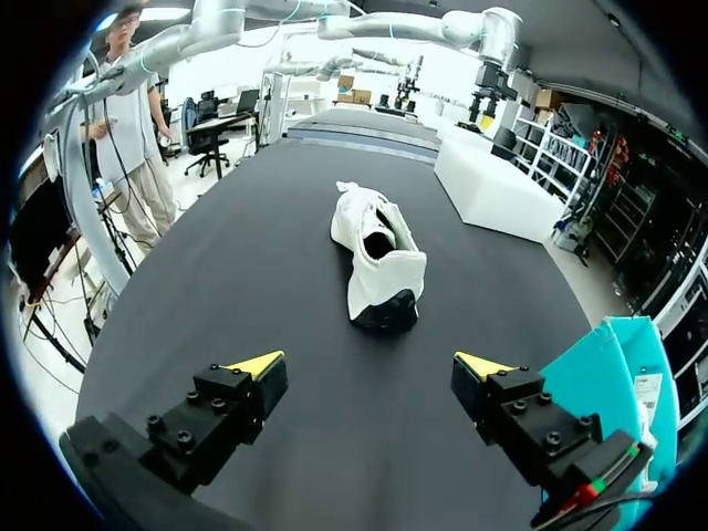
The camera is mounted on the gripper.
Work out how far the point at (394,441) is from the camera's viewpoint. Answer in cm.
The point at (394,441) sits about 19.3 centimeters away.

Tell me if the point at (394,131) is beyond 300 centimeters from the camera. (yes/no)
No.

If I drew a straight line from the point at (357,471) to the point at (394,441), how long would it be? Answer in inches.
Roughly 2.0 inches in a straight line.

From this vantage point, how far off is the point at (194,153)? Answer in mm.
2025 millimeters from the camera.

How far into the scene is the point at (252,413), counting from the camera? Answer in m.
0.070 meters.

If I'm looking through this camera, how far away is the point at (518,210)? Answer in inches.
Around 19.6 inches.

